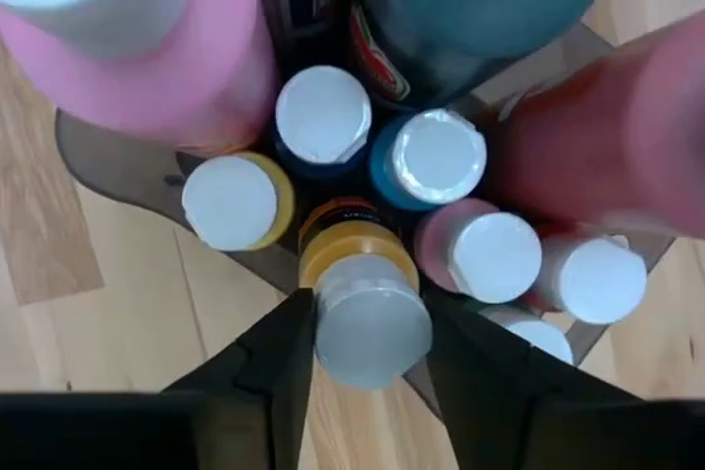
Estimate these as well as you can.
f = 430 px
[INFO] the yellow paint bottle at column 238, row 200 span across: 3.3 cm
[INFO] depth order the yellow paint bottle at column 238, row 200 vs the pink paint bottle at column 152, row 65 - farther: The yellow paint bottle
